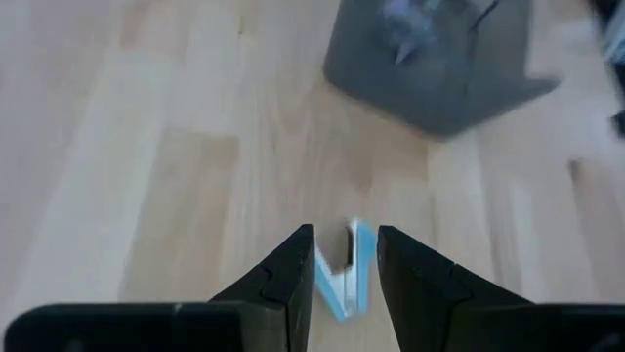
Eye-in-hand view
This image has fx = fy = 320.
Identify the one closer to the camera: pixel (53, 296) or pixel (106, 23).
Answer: pixel (53, 296)
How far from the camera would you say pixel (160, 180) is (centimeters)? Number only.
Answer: 18.9
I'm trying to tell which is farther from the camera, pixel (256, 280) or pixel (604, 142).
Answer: pixel (604, 142)
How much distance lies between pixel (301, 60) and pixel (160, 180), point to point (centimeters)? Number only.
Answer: 13.6
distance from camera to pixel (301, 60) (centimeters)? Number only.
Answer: 24.5
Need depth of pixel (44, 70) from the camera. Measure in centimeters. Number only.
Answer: 19.4
